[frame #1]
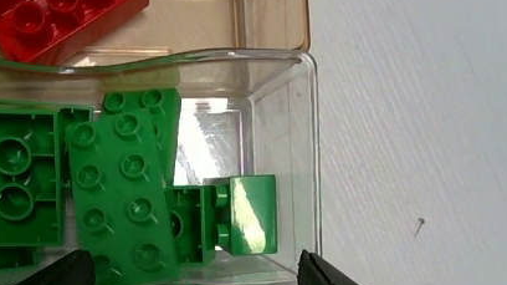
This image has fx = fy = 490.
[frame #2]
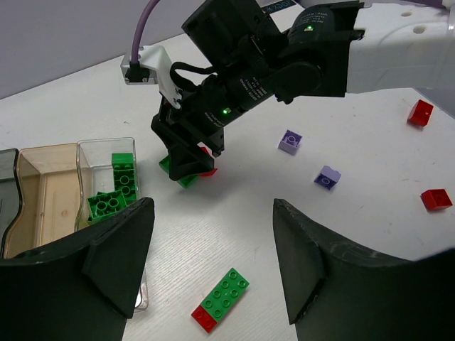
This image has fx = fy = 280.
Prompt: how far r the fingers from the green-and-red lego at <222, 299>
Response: roughly 25.4 cm

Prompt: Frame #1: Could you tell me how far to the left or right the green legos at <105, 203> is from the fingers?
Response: left 3.3 cm

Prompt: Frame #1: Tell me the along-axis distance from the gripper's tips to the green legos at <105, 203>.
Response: roughly 2.9 cm

